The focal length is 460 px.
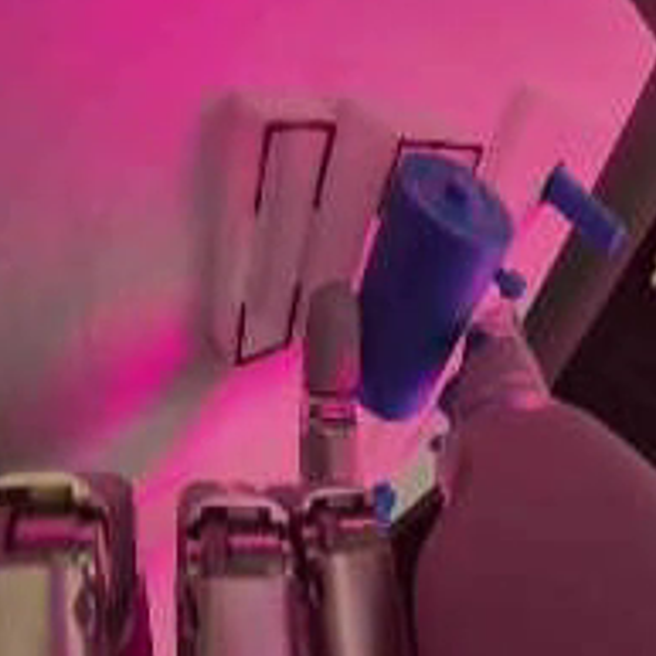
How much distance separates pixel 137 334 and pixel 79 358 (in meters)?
0.01

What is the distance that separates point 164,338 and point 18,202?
4.9 cm

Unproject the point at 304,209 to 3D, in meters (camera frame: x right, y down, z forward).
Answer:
(-0.006, -0.023, 0.110)

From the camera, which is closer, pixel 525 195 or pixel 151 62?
pixel 151 62

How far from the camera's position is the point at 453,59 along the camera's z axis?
0.13m

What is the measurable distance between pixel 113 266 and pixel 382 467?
23.0 centimetres

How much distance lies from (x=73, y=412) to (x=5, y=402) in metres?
0.02

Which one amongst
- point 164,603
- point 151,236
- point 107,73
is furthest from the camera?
point 164,603

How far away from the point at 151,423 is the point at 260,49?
0.09 m

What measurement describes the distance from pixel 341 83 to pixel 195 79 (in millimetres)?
39

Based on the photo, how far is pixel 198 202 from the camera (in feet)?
0.34

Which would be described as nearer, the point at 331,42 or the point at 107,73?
the point at 107,73

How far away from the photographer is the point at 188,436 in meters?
0.14

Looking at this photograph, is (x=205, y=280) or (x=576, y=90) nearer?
(x=205, y=280)

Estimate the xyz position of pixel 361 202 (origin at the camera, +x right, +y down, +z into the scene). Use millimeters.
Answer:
(8, -26, 116)

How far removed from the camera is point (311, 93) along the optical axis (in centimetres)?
10.8

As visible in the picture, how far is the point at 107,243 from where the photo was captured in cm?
9.4

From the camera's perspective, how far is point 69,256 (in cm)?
8.9

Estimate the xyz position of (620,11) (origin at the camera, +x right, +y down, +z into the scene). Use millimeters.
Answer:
(130, -128, 175)

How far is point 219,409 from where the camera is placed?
5.80 inches

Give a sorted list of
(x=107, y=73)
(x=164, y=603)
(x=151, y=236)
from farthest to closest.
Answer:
(x=164, y=603) → (x=151, y=236) → (x=107, y=73)

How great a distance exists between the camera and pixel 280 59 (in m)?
0.10

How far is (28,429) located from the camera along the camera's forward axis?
0.10 metres
